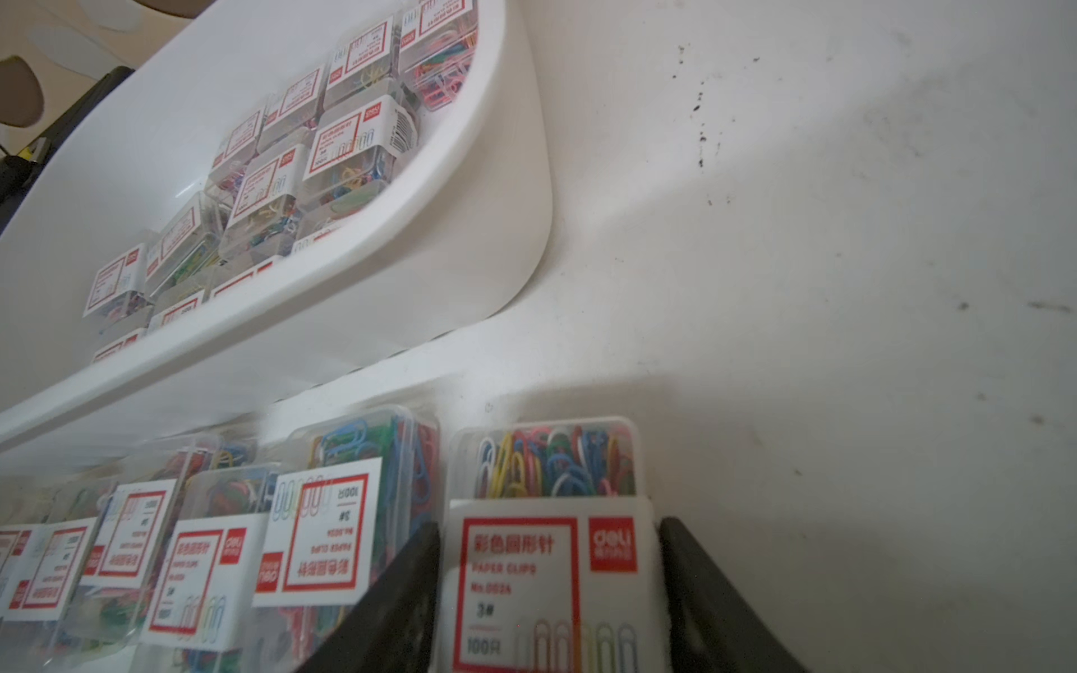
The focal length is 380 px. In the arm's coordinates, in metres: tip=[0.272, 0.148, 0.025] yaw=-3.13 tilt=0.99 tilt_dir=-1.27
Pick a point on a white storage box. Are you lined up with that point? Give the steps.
White storage box: at (432, 258)
Going straight down, the gripper lands at: (549, 545)
Error right in the image ≈ -0.021 m
Error up in the image ≈ 0.067 m
Image right, in the arm's axes = (cos(yaw), sin(yaw)) = (cos(-3.13), sin(-3.13)) = (-1.000, -0.012)
Image up, in the arm's axes = (-sin(yaw), cos(yaw)) = (0.012, -1.000)
Move = error right · image right + error up · image up = -0.021 · (-1.000, -0.012) + 0.067 · (0.012, -1.000) = (0.022, -0.067) m
Target = tip + move = (0.272, 0.148) + (0.022, -0.067) = (0.294, 0.081) m
Length of the move = √(0.022² + (-0.067)²) = 0.071 m
Lined up (within 0.02 m)? 0.071 ≥ 0.02, so no
